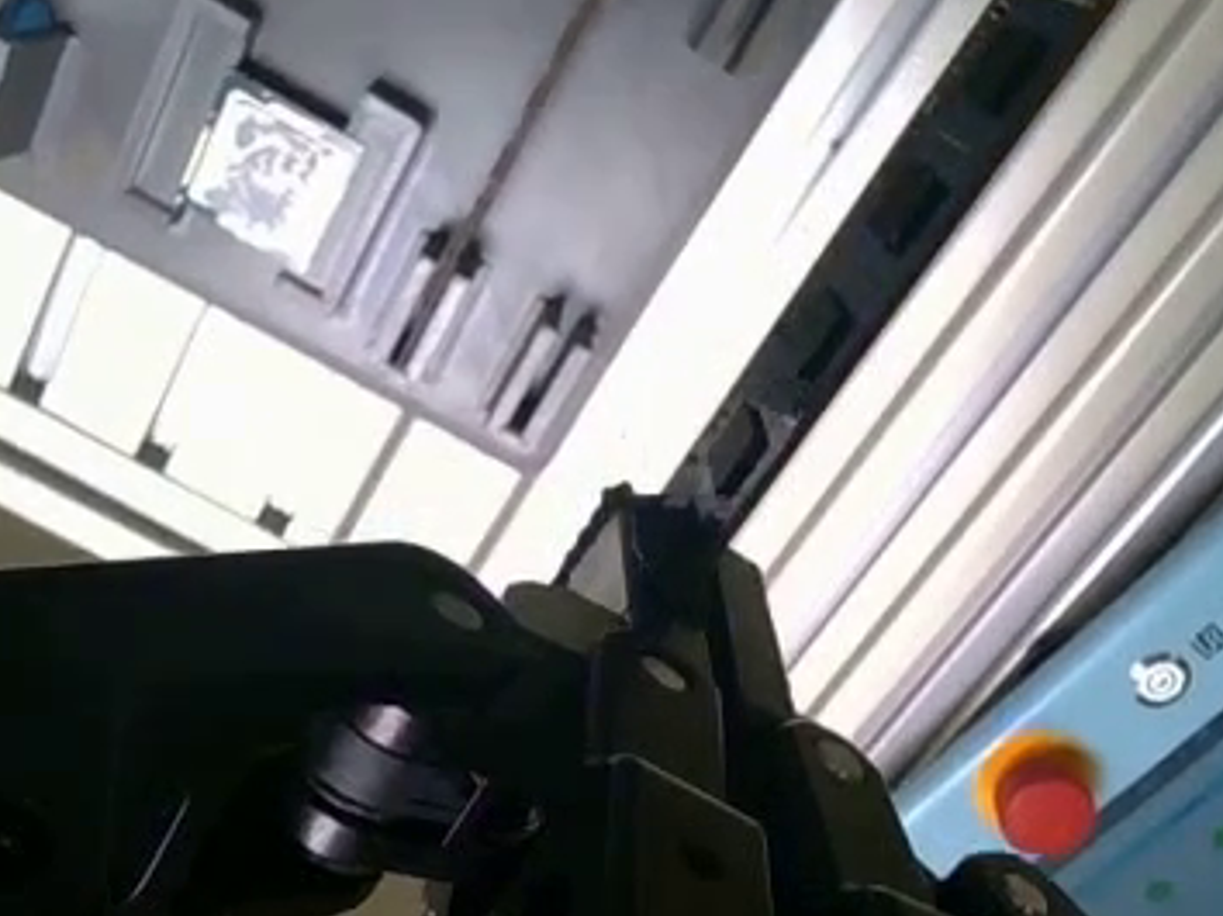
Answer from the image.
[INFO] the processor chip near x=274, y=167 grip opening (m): 0.036
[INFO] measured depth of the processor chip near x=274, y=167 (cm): 34.7
